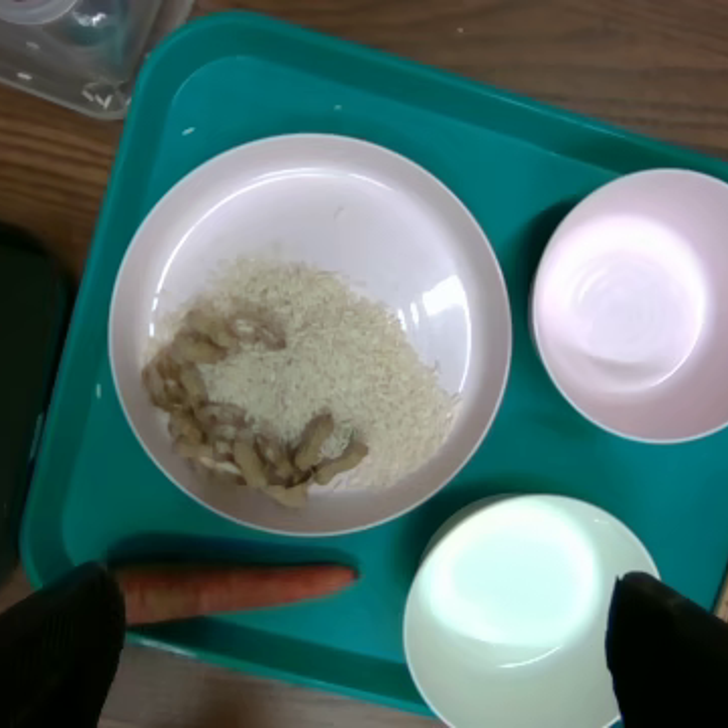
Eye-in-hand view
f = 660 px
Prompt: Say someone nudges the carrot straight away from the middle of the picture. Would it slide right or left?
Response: left

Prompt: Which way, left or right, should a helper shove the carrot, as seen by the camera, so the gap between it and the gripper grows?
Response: left

